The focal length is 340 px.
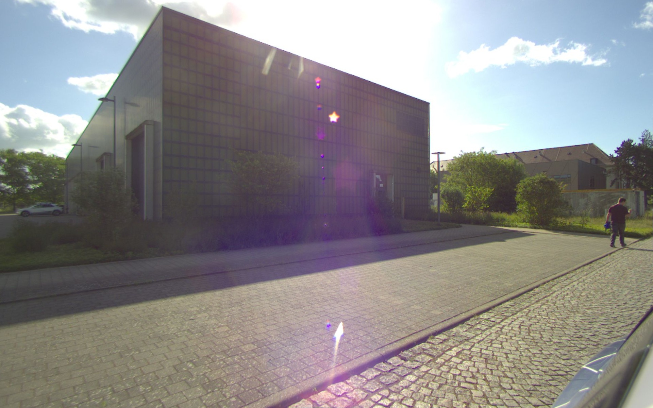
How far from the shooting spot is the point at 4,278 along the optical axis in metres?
6.38

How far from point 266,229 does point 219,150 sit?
7244 millimetres

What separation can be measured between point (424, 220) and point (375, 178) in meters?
7.62

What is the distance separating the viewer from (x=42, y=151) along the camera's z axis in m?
73.6

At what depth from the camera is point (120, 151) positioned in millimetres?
23159

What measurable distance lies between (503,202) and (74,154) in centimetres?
5666

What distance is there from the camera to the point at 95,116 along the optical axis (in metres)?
32.8

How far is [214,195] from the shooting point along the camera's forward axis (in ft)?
57.2

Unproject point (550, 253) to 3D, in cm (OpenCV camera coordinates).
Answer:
(687, 153, 1014)

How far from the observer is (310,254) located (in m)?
9.38

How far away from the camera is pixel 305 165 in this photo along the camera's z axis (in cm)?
2138

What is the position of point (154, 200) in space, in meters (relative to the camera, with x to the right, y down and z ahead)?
(-8.31, 0.02, 16.73)

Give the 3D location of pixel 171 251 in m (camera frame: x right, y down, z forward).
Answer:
(-4.19, 1.39, 9.40)

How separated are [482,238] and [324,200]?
10.7m

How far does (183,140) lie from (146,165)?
7.48 feet

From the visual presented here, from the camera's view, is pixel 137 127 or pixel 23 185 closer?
pixel 137 127

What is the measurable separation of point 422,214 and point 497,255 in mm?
16236

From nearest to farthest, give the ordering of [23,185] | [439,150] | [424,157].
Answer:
1. [439,150]
2. [424,157]
3. [23,185]

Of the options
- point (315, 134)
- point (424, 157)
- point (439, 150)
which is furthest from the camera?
point (424, 157)

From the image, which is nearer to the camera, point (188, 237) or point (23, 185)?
point (188, 237)

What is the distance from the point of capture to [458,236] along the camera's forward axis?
46.8 feet

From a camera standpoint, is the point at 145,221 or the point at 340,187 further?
the point at 340,187

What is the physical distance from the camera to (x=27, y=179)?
69674 millimetres
